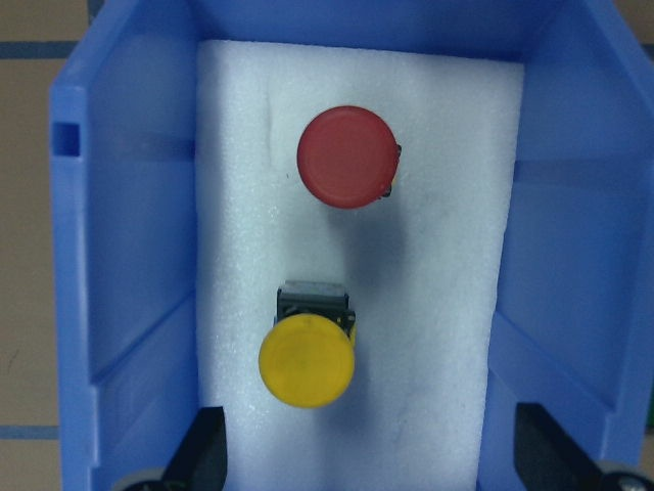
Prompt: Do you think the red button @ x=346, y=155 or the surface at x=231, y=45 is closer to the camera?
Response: It looks like the red button @ x=346, y=155 is nearer.

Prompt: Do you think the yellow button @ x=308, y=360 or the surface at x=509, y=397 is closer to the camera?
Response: It looks like the yellow button @ x=308, y=360 is nearer.

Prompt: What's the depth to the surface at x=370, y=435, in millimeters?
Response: It's roughly 266 millimeters from the lens.

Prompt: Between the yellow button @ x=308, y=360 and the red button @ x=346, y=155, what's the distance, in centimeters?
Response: Around 8.4 centimeters, point to point.

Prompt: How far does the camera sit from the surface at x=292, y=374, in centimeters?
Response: Its depth is about 19.6 centimeters.

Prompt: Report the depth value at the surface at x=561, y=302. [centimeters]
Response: 20.3 centimeters from the camera.

